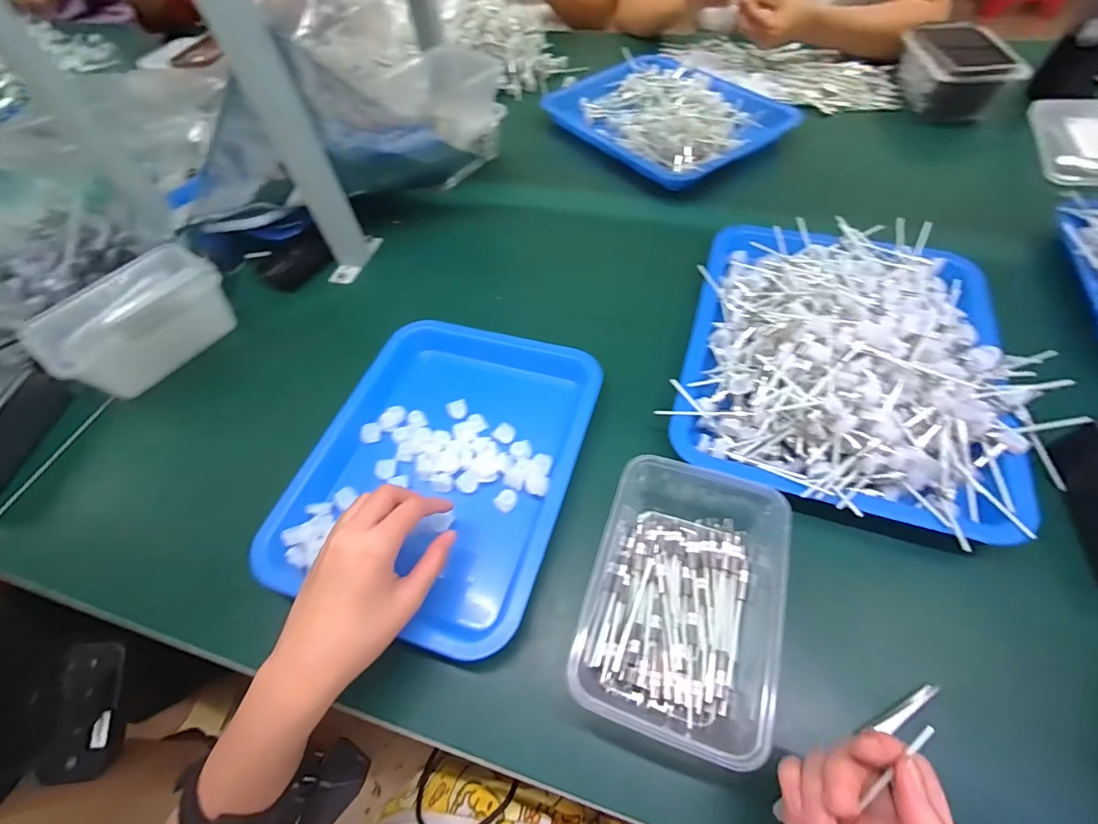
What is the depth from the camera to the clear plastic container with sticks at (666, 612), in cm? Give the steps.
Edges: (733, 476), (658, 742)
Real span across the line of sight ≈ 19.7 cm
Span in the image = √((733 − 658)² + (742 − 476)²) = 276 px
Focal length ≈ 470 px
Distance from the camera = focal length × real span ÷ span in the image = 470 × 19.7 ÷ 276 = 33.5 cm
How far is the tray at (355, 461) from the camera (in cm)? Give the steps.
Edges: (509, 335), (403, 641)
Real span across the line of sight ≈ 29.1 cm
Span in the image = √((509 − 403)² + (641 − 335)²) = 324 px
Distance from the camera = focal length × real span ÷ span in the image = 470 × 29.1 ÷ 324 = 42.2 cm
